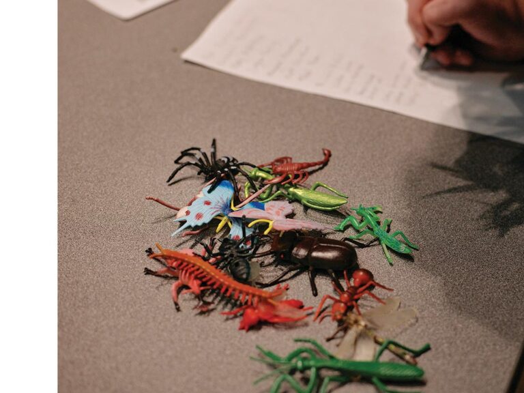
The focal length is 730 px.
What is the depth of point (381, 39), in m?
0.589
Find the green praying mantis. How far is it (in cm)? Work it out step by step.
Pixel: (298, 192)
Endpoints: (245, 183), (346, 202)
Apparent size = √((346 − 245)² + (202 − 183)²) = 103 px
Actual size ≈ 5.9 cm
Distance from the camera = focal length × actual size ÷ apparent size = 730 × 5.9 ÷ 103 = 41.8 cm
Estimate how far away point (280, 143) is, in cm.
47.6
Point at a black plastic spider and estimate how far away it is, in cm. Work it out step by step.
Pixel: (212, 166)
Endpoints: (177, 158), (256, 185)
Apparent size = √((256 − 177)² + (185 − 158)²) = 83 px
Actual size ≈ 5.1 cm
Distance from the camera = focal length × actual size ÷ apparent size = 730 × 5.1 ÷ 83 = 44.9 cm
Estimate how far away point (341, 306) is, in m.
0.366
